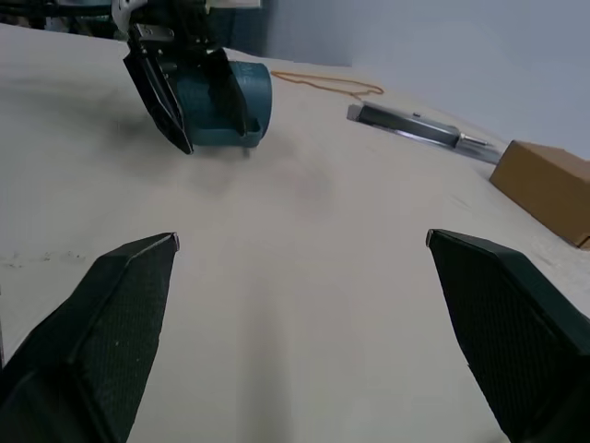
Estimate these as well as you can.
* **distant one of pixel x=182, y=51, pixel x=112, y=348:** pixel x=182, y=51
* **pixel x=298, y=344 or pixel x=584, y=199 nearer camera:** pixel x=298, y=344
* **front-most of pixel x=394, y=119, pixel x=198, y=49:** pixel x=198, y=49
* **depth reading for pixel x=290, y=183:** 31.0 cm
* **Distance (pixel x=182, y=51, pixel x=584, y=199):** 38.9 cm
